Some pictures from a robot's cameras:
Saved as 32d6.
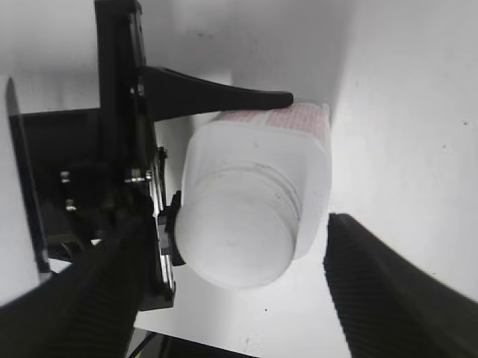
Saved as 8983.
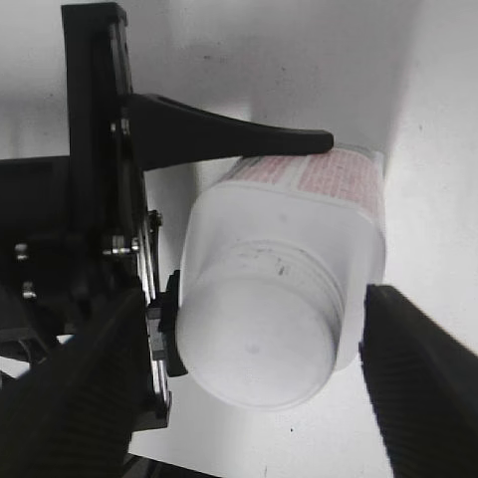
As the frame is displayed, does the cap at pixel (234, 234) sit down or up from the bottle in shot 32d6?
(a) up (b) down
b

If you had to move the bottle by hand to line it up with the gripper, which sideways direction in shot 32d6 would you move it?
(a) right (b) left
b

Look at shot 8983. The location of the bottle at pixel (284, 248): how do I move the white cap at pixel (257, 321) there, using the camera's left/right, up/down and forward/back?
0.6 cm to the right, then 1.5 cm up, then 1.1 cm forward

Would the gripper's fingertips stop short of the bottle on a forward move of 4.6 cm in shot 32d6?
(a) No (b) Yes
a

